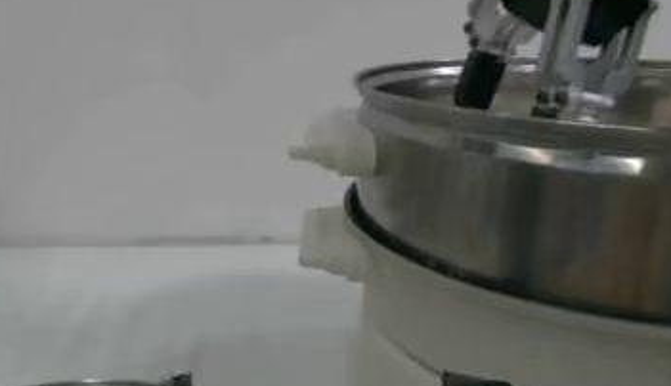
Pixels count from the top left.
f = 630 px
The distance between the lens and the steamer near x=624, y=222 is 0.234 m.
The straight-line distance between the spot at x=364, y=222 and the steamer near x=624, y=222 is 0.142 m.
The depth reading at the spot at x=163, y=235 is 0.709 m.
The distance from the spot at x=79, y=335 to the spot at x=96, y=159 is 0.241 m.
